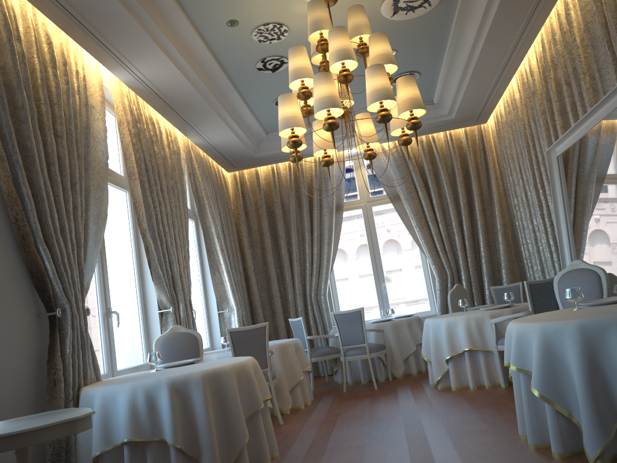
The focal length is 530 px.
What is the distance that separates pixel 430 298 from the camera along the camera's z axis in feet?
32.8

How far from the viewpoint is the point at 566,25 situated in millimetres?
6078

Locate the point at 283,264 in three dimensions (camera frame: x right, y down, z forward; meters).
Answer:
(-0.47, 0.61, 9.96)

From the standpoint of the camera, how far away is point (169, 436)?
3.76 metres

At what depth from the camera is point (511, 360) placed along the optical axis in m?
3.73

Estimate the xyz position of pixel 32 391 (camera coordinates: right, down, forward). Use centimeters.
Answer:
(-208, 121, 404)

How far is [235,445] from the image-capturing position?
3984 mm

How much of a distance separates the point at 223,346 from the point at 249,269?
1720mm

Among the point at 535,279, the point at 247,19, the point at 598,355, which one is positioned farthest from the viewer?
the point at 535,279

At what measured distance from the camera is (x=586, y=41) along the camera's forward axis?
5.76m

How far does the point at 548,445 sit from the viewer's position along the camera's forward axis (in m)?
3.59

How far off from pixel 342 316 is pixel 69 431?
4856 millimetres

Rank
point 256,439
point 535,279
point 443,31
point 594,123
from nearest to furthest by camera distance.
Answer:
point 256,439, point 594,123, point 443,31, point 535,279

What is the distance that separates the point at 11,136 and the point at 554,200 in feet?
18.8

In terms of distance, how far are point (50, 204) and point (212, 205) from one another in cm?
437

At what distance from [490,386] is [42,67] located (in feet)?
18.3

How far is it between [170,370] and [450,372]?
3.38 m

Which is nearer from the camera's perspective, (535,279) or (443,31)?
(443,31)

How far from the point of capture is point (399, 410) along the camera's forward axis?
18.2 ft

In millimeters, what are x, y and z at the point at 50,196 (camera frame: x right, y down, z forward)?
(-2102, -283, 4360)

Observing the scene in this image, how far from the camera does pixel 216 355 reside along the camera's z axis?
6.49m

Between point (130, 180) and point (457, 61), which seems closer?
point (130, 180)

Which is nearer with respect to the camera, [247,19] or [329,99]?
[329,99]
